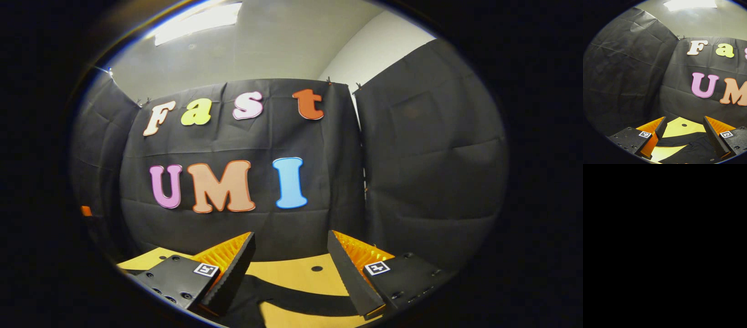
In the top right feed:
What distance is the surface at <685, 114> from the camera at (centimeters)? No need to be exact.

79 centimeters

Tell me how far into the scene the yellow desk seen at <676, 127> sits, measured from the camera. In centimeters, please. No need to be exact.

52 centimeters

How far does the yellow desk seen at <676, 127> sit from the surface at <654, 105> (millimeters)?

547 millimeters

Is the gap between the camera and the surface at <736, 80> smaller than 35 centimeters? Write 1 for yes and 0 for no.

0

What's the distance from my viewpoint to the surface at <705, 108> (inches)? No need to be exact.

25 inches

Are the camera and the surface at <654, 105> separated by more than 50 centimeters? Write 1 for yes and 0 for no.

1

